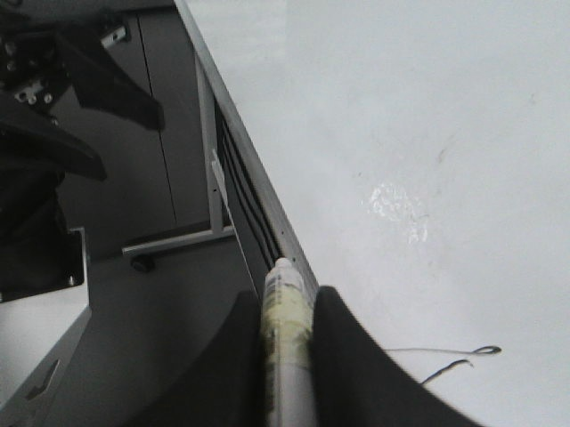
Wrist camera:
Distance (the spot at pixel (17, 131), the white marker pen at (286, 328)): 18.5 cm
farther one between the spot at pixel (274, 15) and the spot at pixel (17, 131): The spot at pixel (274, 15)
depth of the white marker pen at (286, 328): 9.6 cm
